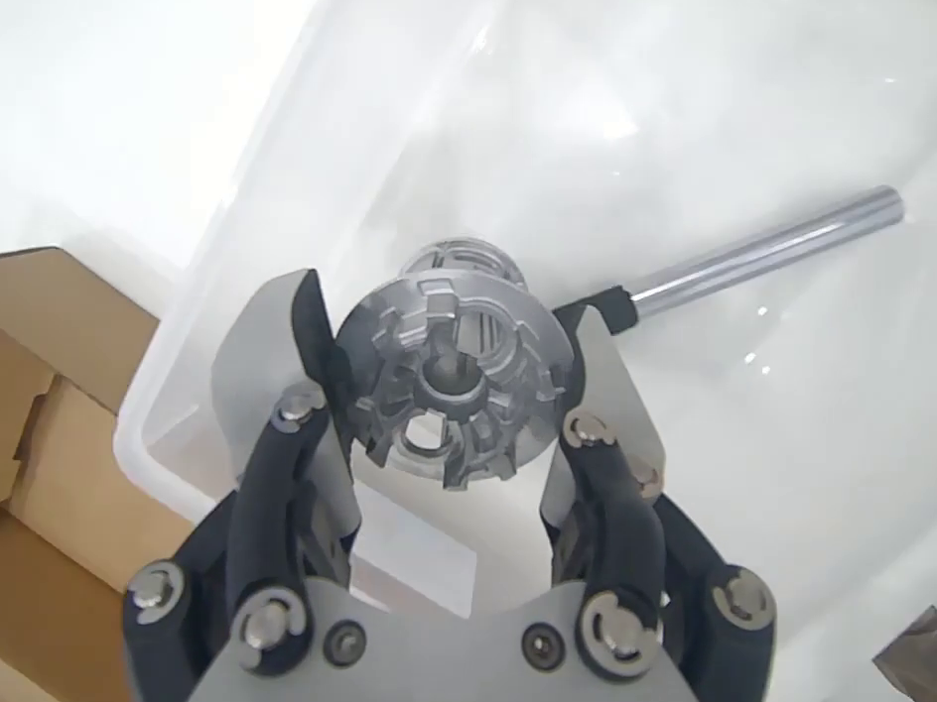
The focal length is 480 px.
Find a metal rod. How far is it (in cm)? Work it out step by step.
Pixel: (772, 243)
Edges: (633, 303), (903, 199)
Size in pixels = sqrt((903 - 633)**2 + (303 - 199)**2) = 289 px
True size ~ 10.5 cm
Depth = focal length * true size / size in pixels = 480 * 10.5 / 289 = 17.4 cm
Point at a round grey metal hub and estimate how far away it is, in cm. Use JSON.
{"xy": [455, 384], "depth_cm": 11.9}
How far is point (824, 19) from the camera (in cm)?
15.9
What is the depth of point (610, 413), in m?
0.10
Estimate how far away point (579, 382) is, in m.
0.11
